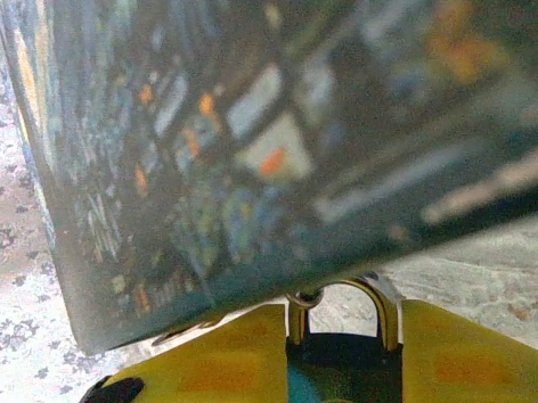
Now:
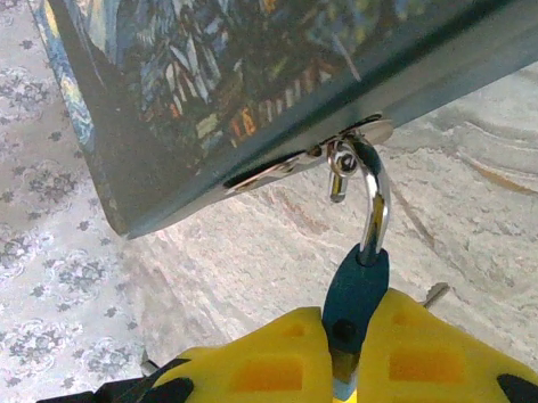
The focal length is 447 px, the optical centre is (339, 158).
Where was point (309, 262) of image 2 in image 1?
hidden
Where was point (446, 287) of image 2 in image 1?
hidden
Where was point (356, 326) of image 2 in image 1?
on the gripper
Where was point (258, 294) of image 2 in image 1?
hidden
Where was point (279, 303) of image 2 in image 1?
hidden
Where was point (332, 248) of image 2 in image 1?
hidden
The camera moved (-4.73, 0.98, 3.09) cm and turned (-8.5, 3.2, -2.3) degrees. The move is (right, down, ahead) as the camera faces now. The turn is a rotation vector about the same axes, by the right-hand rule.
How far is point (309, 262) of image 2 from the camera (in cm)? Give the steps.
Match in image 1: hidden, so can't triangulate
Depth by eye ~ 20.0 cm
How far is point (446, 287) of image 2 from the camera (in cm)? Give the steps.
Match in image 1: hidden, so can't triangulate
Depth by eye ~ 13.8 cm
